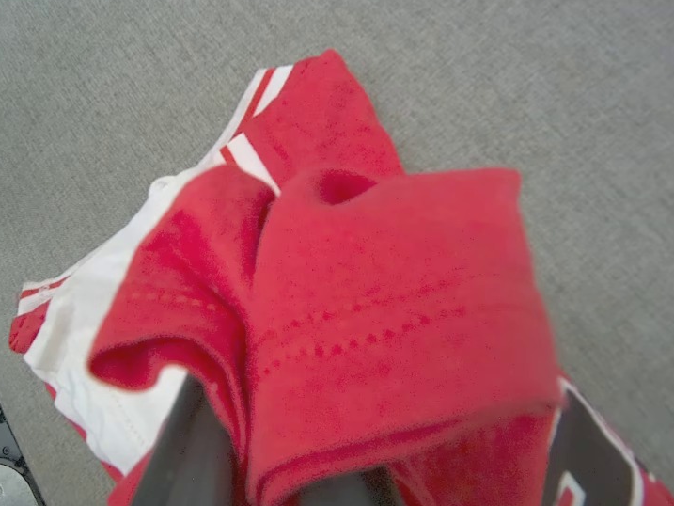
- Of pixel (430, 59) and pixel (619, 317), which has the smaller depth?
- pixel (619, 317)
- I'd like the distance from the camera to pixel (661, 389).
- approx. 16.1 cm
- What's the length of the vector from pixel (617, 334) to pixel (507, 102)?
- approx. 9.0 cm
